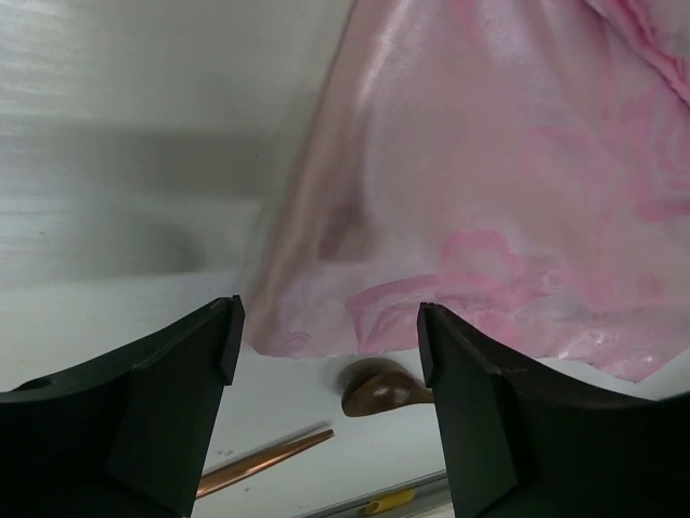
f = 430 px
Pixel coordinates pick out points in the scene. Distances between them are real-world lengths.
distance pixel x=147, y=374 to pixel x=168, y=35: 8.8 centimeters.
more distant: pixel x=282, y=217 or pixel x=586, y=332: Pixel x=586, y=332.
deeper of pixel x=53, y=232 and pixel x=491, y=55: Pixel x=491, y=55.
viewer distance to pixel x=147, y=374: 8.7 centimeters.
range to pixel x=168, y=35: 11.3 centimeters.
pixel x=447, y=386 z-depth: 11.6 centimeters.
